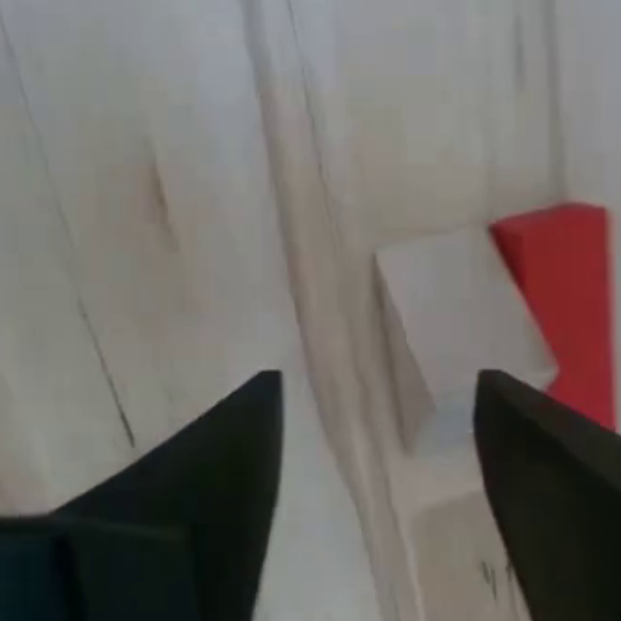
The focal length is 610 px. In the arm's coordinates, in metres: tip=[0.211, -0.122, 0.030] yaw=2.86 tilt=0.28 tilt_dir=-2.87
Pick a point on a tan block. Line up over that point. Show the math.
Tan block: at (455, 336)
Going straight down, the gripper lands at: (332, 340)
Gap right in the picture ≈ 0.025 m
Gap up in the picture ≈ 0.003 m
Picture right, in the arm's axes = (cos(yaw), sin(yaw)) = (cos(2.86), sin(2.86)) = (-0.961, 0.278)
Picture up, in the arm's axes = (-sin(yaw), cos(yaw)) = (-0.278, -0.961)
Move = gap right × picture right + gap up × picture up = 0.025 × (-0.961, 0.278) + 0.003 × (-0.278, -0.961) = (-0.025, 0.004) m
Target = tip + move = (0.211, -0.122) + (-0.025, 0.004) = (0.186, -0.118) m
Distance to move = √((-0.025)² + 0.004²) = 0.025 m
Already lined up (within 0.02 m)? 0.025 ≥ 0.02, so no
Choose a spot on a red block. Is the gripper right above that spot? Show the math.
Red block: at (562, 301)
Going straight down, the gripper lands at: (332, 340)
Gap right in the picture ≈ 0.051 m
Gap up in the picture ≈ 0.010 m
Picture right, in the arm's axes = (cos(yaw), sin(yaw)) = (cos(2.86), sin(2.86)) = (-0.961, 0.278)
Picture up, in the arm's axes = (-sin(yaw), cos(yaw)) = (-0.278, -0.961)
Move = gap right × picture right + gap up × picture up = 0.051 × (-0.961, 0.278) + 0.010 × (-0.278, -0.961) = (-0.052, 0.005) m
Target = tip + move = (0.211, -0.122) + (-0.052, 0.005) = (0.159, -0.117) m
Distance to move = √((-0.052)² + 0.005²) = 0.052 m
Lined up (within 0.02 m)? 0.052 ≥ 0.02, so no
